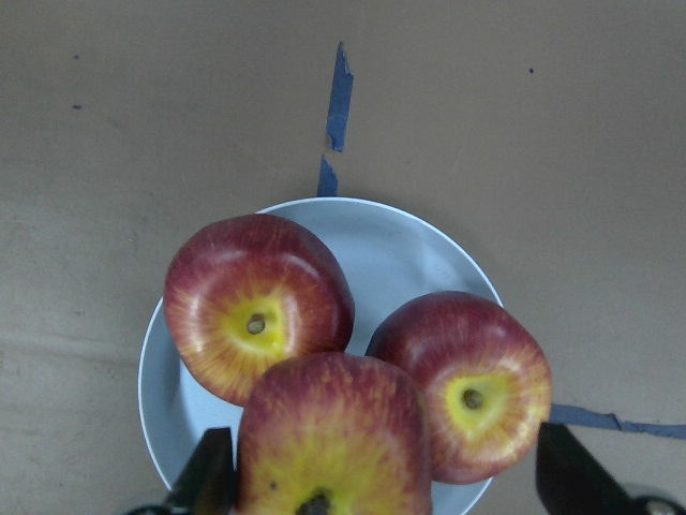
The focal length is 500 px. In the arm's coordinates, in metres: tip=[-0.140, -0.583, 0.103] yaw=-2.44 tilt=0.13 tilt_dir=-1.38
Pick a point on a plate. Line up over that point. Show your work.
Plate: pixel (393, 256)
Where the gripper would land: (382, 438)
Error right in the image ~ 0.018 m
Error up in the image ~ 0.058 m
Image right, in the arm's axes = (cos(yaw), sin(yaw)) = (cos(-2.44), sin(-2.44)) = (-0.764, -0.645)
Image up, in the arm's axes = (-sin(yaw), cos(yaw)) = (0.645, -0.764)
Move = error right * image right + error up * image up = 0.018 * (-0.764, -0.645) + 0.058 * (0.645, -0.764) = (0.024, -0.056) m
New position = tip + move = (-0.140, -0.583) + (0.024, -0.056) = (-0.116, -0.639) m
Length of the move = sqrt(0.024**2 + (-0.056)**2) = 0.061 m
Lined up before the move (within 0.02 m)? 0.061 >= 0.02, so no
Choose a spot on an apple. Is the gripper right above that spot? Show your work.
Apple: pixel (258, 295)
Where the gripper would land: (382, 438)
Error right in the image ~ -0.041 m
Error up in the image ~ 0.045 m
Image right, in the arm's axes = (cos(yaw), sin(yaw)) = (cos(-2.44), sin(-2.44)) = (-0.764, -0.645)
Image up, in the arm's axes = (-sin(yaw), cos(yaw)) = (0.645, -0.764)
Move = error right * image right + error up * image up = -0.041 * (-0.764, -0.645) + 0.045 * (0.645, -0.764) = (0.060, -0.008) m
New position = tip + move = (-0.140, -0.583) + (0.060, -0.008) = (-0.080, -0.591) m
Length of the move = sqrt(0.060**2 + (-0.008)**2) = 0.061 m
Lined up (within 0.02 m)? 0.061 >= 0.02, so no
